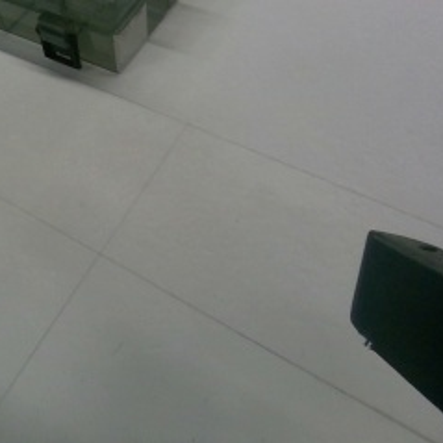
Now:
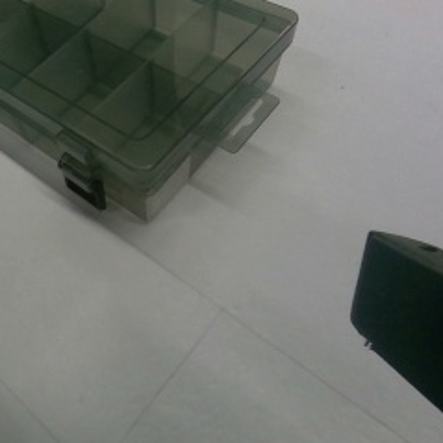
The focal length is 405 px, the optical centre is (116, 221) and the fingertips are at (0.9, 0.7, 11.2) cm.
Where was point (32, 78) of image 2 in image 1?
out of view
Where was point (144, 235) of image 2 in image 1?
[118, 83]
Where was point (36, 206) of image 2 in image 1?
[20, 77]
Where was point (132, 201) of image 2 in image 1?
[103, 48]
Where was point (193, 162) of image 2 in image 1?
[150, 16]
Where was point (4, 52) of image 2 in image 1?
out of view
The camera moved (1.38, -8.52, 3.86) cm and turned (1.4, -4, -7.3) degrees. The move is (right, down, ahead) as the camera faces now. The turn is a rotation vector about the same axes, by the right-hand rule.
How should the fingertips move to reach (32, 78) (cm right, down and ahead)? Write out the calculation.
Same point in image 1: out of view, so can't triangulate
Depth by eye ≈ 20.7 cm
Right of the camera = (x - centre x) · depth / focal length = (32 - 116) · 20.7 / 405 = -4.3 cm
Down from the camera = (y - centre y) · depth / focal length = (78 - 221) · 20.7 / 405 = -7.3 cm
Offset = (right, down, depth) - fingertips = (-4.3, -7.3, 20.7) - (0.9, 0.7, 11.2) = (-5.2, -8.0, 9.5) cm
Would closing now pinch that exact spot? no
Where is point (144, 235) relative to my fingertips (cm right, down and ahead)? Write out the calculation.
Same point in image 1: (118, 83)
Lens distortion: small
Corrected for the turn = (118, 83) rotated by (-1.4, 4, 7.3) degrees = (163, 97)
Disparity in y = 97 - 235 = -138 px
Pixels from centre = 97 - 221 = -124 px
Depth = (focal length · move down - pixels from centre · move ahead) / disparity = (405 · (-8.52) - (-124) · 3.86) / (-138) = (-3450.6 - (-478.64)) / (-138) = -2971.96 / (-138) = 21.5 cm
Right of the camera = (x - centre x) · depth / focal length = (144 - 116) · 21.5 / 405 = 1.5 cm
Down from the camera = (y - centre y) · depth / focal length = (235 - 221) · 21.5 / 405 = 0.7 cm
Offset = (right, down, depth) - fingertips = (1.5, 0.7, 21.5) - (0.9, 0.7, 11.2) = (0.6, 0.0, 10.3) cm
Would closing now pinch that exact spot? no
